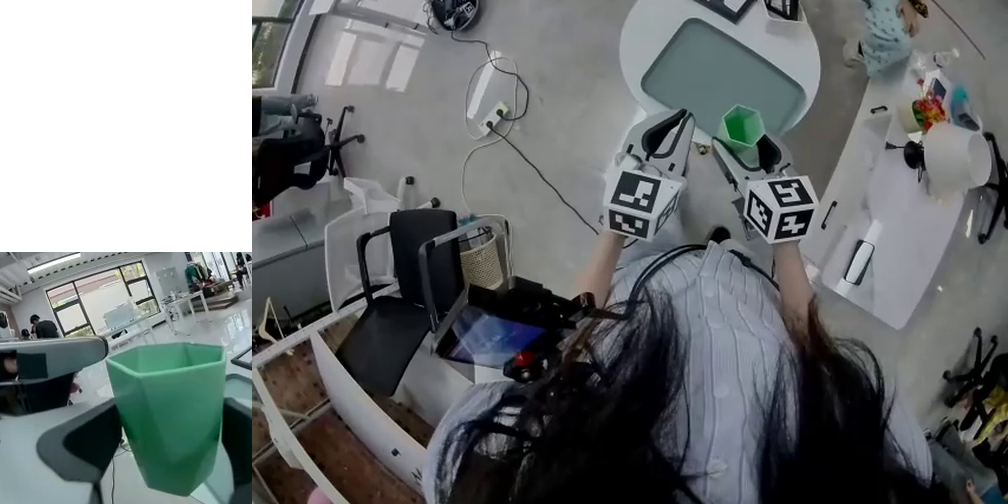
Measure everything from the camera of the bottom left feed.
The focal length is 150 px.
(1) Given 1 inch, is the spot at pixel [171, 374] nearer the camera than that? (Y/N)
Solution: N
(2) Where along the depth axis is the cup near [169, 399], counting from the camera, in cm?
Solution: About 6.6 centimetres.
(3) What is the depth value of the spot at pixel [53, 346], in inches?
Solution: Roughly 4.8 inches from the viewpoint.
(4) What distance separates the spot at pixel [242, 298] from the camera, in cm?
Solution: The spot at pixel [242, 298] sits about 289.5 centimetres away.
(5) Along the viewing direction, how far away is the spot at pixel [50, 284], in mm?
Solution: Looks like 3847 millimetres.
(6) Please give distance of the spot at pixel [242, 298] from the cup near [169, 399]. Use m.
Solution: My estimate is 4.565 metres.
